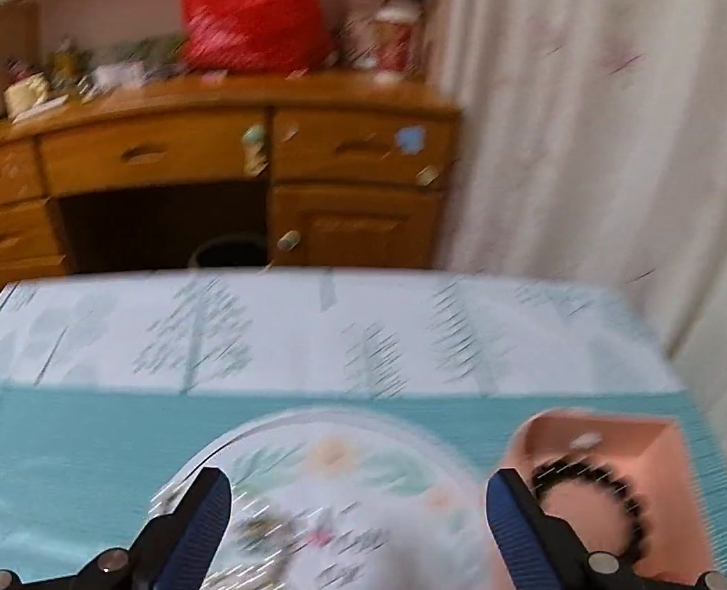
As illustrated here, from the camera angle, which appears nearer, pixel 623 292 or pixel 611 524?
pixel 611 524

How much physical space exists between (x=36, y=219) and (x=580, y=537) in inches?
41.85

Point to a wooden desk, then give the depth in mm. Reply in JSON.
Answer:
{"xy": [217, 151], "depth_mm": 742}

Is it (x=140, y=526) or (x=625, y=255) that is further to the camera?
(x=625, y=255)

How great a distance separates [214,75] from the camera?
819 mm

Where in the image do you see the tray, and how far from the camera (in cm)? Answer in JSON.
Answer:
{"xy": [671, 451], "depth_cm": 21.4}

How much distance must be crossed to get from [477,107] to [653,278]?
46.2 centimetres

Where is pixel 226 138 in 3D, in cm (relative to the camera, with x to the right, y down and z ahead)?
(-24.7, -29.6, 73.0)

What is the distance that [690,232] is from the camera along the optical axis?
31.8cm

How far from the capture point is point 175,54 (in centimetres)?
103.4

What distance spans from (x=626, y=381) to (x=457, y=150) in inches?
23.24

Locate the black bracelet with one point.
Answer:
(594, 500)

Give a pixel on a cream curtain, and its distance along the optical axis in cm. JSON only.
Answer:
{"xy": [671, 172], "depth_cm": 35.6}

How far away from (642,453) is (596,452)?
0.043 m

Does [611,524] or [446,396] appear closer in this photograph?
[611,524]

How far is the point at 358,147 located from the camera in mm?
772

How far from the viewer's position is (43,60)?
879 millimetres

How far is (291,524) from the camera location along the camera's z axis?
0.660ft

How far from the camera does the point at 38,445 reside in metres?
0.210

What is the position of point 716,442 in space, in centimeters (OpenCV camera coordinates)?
(31.6, 11.3, 26.8)

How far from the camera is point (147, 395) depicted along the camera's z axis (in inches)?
10.08
